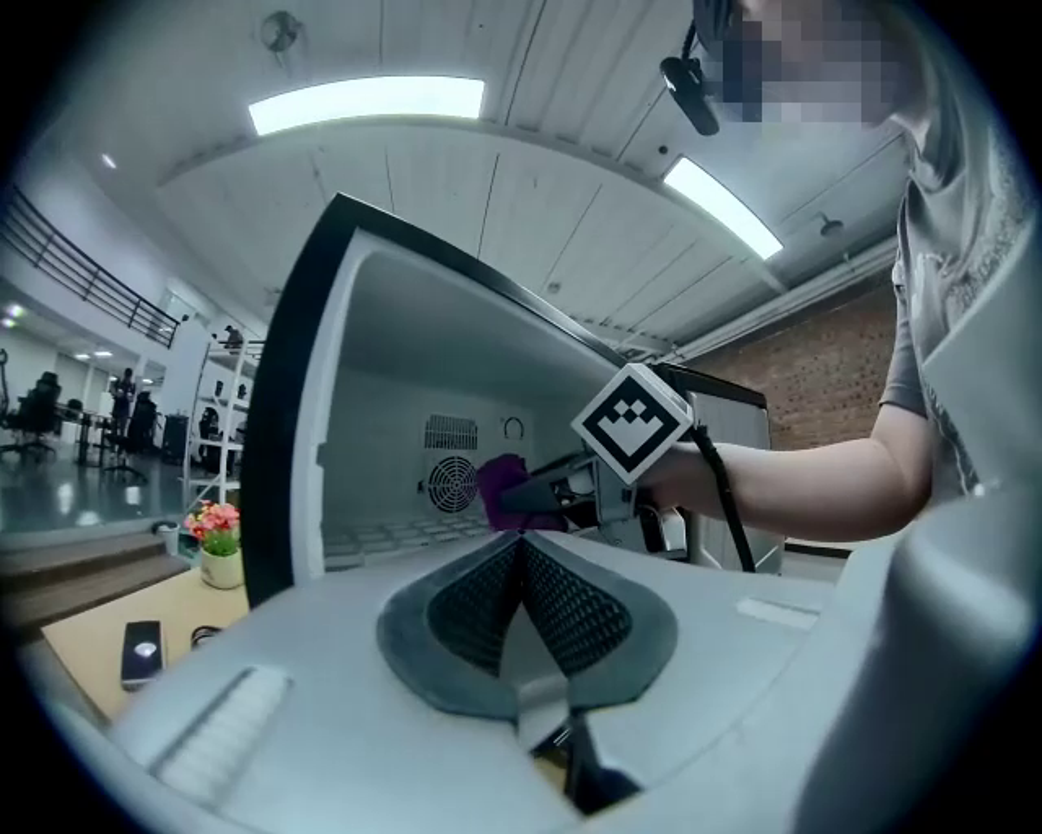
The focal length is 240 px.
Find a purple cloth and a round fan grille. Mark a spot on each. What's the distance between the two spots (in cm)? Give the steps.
Purple cloth: pixel (505, 469), depth: about 25.8 cm
Round fan grille: pixel (453, 479), depth: about 33.8 cm
Difference across the image: about 8.7 cm
Depth difference = 33.8 - 25.8 = 8.0 cm
Straight-line distance = sqrt(difference across the image^2 + depth difference^2) = sqrt(8.7^2 + 8.0^2) = 11.8 cm
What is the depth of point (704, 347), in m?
2.81
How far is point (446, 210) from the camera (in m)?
1.51
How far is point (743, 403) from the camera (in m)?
0.40
